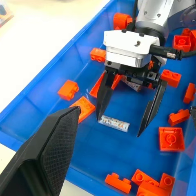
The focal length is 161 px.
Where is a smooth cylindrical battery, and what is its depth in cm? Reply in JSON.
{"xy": [114, 122], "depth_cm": 23.6}
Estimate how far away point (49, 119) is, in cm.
7.5
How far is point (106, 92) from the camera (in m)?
0.228
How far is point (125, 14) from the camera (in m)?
0.360
